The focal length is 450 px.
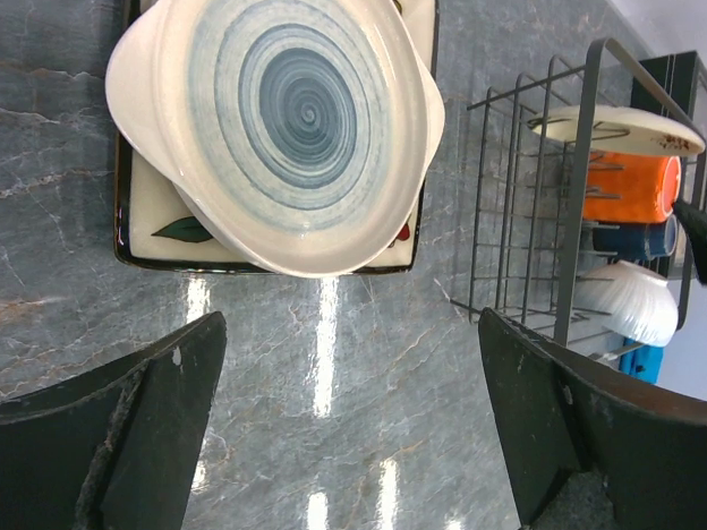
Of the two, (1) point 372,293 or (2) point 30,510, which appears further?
(1) point 372,293

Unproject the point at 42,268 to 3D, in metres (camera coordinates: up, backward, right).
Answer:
(-0.002, -0.196, -0.138)

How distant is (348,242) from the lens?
0.276 meters

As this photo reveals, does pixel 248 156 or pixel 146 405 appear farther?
pixel 248 156

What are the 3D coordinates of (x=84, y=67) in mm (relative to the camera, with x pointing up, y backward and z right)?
(89, -198, -121)

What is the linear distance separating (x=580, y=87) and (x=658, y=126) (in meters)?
0.248

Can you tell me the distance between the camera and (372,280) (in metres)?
0.337

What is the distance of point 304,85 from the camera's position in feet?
0.820

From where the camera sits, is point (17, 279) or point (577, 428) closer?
point (577, 428)

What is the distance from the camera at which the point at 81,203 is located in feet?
0.667

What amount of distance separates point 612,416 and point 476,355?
0.395 metres

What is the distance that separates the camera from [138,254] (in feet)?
0.674

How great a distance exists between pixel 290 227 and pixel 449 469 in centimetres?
32.2

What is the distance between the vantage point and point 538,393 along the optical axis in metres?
0.101

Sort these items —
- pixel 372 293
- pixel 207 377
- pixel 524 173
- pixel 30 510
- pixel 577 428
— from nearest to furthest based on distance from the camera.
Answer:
pixel 30 510
pixel 577 428
pixel 207 377
pixel 372 293
pixel 524 173

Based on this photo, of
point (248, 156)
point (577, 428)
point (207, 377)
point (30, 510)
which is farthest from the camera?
point (248, 156)

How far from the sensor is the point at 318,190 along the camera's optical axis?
26.2 cm

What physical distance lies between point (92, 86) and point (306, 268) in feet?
0.433

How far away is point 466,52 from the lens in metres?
0.387

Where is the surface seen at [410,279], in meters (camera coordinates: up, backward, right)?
(-0.012, -0.368, 0.047)

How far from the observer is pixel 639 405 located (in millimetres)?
70

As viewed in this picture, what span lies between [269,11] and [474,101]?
232 millimetres

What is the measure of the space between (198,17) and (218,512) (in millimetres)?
273
